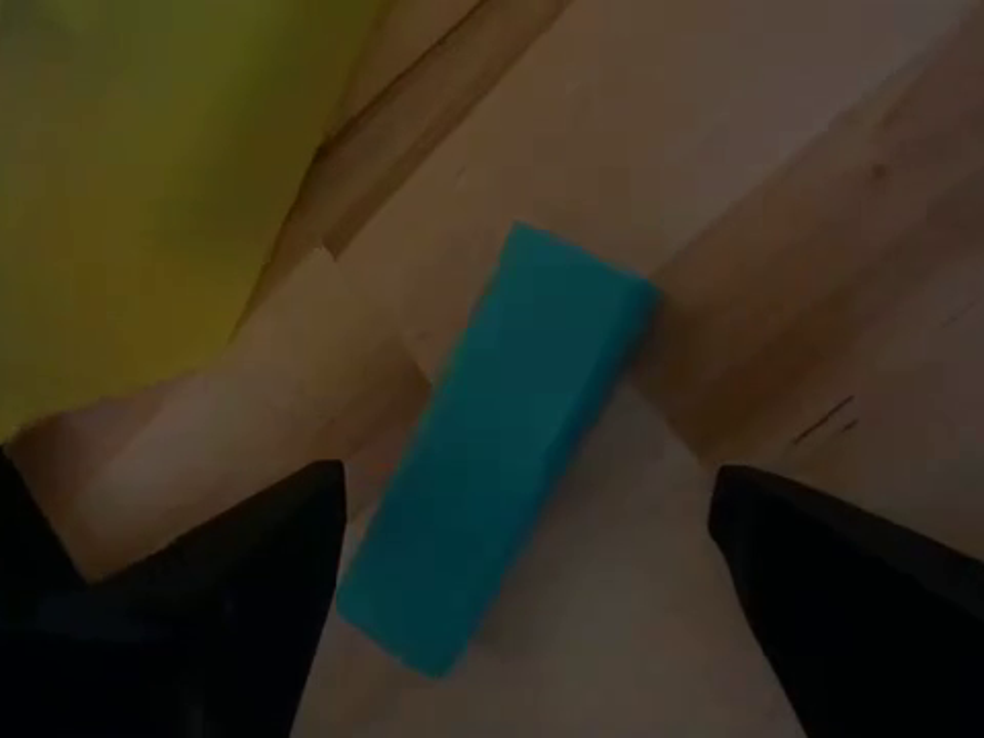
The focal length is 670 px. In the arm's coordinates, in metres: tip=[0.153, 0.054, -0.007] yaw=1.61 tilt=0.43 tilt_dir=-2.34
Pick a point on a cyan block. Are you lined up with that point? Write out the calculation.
Cyan block: pixel (499, 472)
Spot straight below the gripper: (533, 490)
Gap right in the picture: about -0.004 m
Gap up in the picture: about 0.004 m
Picture right, in the arm's axes = (cos(yaw), sin(yaw)) = (cos(1.61), sin(1.61)) = (-0.039, 0.999)
Picture up, in the arm's axes = (-sin(yaw), cos(yaw)) = (-0.999, -0.039)
Move = gap right * picture right + gap up * picture up = -0.004 * (-0.039, 0.999) + 0.004 * (-0.999, -0.039) = (-0.004, -0.004) m
Goal = tip + move = (0.153, 0.054) + (-0.004, -0.004) = (0.149, 0.050) m
Distance to move = sqrt((-0.004)^2 + (-0.004)^2) = 0.006 m
Lined up (within 0.02 m)? 0.006 < 0.02, so yes
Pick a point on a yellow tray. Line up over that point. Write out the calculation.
Yellow tray: pixel (80, 206)
Spot straight below the gripper: (533, 490)
Gap right in the picture: about -0.053 m
Gap up in the picture: about 0.043 m
Picture right, in the arm's axes = (cos(yaw), sin(yaw)) = (cos(1.61), sin(1.61)) = (-0.039, 0.999)
Picture up, in the arm's axes = (-sin(yaw), cos(yaw)) = (-0.999, -0.039)
Move = gap right * picture right + gap up * picture up = -0.053 * (-0.039, 0.999) + 0.043 * (-0.999, -0.039) = (-0.041, -0.055) m
Goal = tip + move = (0.153, 0.054) + (-0.041, -0.055) = (0.112, -0.001) m
Distance to move = sqrt((-0.041)^2 + (-0.055)^2) = 0.069 m
Lined up before the move (within 0.02 m)? 0.069 >= 0.02, so no
